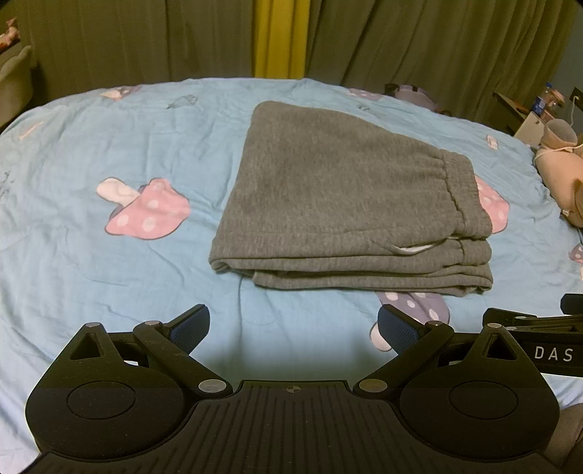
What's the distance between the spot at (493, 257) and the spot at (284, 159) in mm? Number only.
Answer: 322
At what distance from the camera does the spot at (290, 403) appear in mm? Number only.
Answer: 53
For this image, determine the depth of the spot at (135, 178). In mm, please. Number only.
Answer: 319
